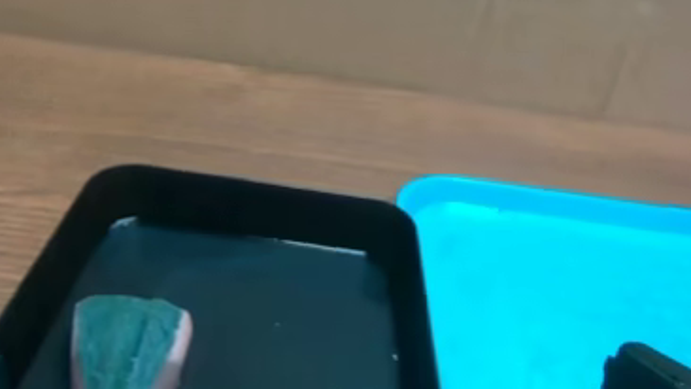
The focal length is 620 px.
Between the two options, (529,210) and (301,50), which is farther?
(301,50)

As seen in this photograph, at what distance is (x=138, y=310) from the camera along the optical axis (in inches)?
11.07

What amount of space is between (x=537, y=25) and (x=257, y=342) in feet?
1.400

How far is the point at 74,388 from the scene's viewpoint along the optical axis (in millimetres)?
255

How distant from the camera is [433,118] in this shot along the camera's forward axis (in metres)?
0.576

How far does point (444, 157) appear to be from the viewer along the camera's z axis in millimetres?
513

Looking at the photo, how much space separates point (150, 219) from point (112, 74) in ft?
0.750

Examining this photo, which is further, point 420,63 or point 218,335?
point 420,63

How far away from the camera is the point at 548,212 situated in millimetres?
462

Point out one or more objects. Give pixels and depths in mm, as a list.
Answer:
- sponge (114,386): 252 mm
- tray (646,310): 391 mm

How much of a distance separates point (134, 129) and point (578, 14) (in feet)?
1.375

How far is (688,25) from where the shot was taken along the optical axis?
0.592 meters

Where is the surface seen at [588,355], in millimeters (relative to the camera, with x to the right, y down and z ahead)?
(133, 88, 351)

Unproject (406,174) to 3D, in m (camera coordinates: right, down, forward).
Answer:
(0.047, -0.016, 0.482)

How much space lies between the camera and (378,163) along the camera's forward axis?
489 mm

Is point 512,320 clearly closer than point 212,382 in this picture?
No

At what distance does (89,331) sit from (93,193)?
3.76 inches

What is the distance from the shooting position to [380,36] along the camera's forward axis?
1.933 ft
